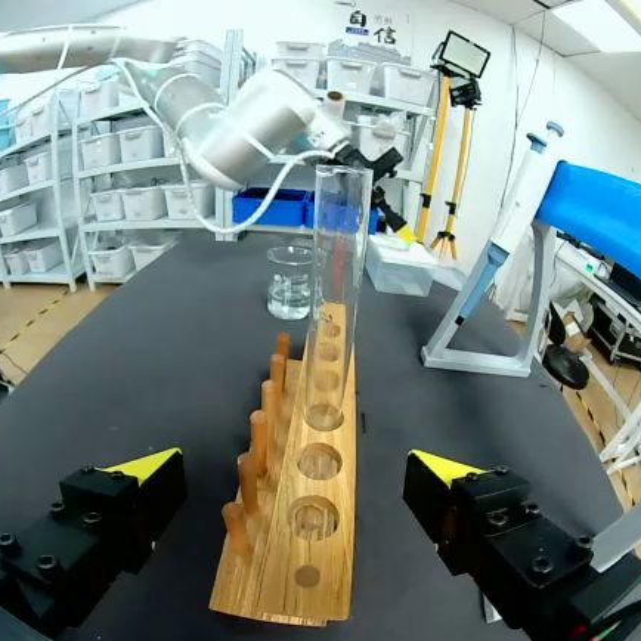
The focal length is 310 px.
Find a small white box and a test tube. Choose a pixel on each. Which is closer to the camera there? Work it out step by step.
Small white box: at (145, 203), depth ≈ 169.4 cm
Test tube: at (341, 200), depth ≈ 9.7 cm
Depths: 9.7 < 169.4
Closer to the camera: test tube
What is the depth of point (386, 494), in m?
0.212
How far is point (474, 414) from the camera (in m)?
0.283
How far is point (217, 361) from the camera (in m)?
0.334
